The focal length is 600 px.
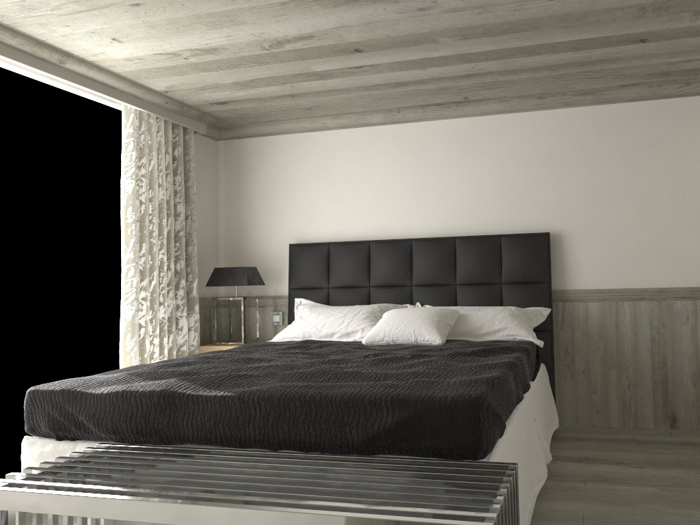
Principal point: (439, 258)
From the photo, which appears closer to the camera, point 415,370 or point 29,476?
point 29,476

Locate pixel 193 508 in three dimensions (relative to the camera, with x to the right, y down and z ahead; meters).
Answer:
(-0.76, 0.77, 1.85)

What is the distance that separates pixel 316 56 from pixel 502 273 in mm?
2272

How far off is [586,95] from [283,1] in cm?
269

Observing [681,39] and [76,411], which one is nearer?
[76,411]

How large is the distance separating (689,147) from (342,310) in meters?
3.14

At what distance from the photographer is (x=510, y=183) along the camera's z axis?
520 cm

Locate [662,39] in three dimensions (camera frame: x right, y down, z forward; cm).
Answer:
(147, -144, 393)

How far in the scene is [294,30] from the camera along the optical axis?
12.0 ft

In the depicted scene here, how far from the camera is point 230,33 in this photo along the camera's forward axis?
3.68 meters

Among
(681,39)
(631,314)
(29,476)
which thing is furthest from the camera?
(631,314)

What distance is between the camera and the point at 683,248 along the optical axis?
4.84 metres

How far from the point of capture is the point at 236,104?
5089 mm

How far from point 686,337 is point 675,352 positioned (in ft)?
0.50

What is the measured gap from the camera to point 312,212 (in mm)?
5662

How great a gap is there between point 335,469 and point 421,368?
939mm

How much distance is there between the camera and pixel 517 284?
198 inches

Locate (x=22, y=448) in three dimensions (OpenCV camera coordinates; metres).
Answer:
(-1.96, 0.89, 2.80)

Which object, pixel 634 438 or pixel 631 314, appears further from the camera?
pixel 631 314

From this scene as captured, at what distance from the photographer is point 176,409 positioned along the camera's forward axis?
2.62 metres

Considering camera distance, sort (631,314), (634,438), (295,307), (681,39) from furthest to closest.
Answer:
(295,307) → (631,314) → (634,438) → (681,39)

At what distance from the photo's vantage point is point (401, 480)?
2047 mm

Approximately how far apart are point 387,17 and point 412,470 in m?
2.58
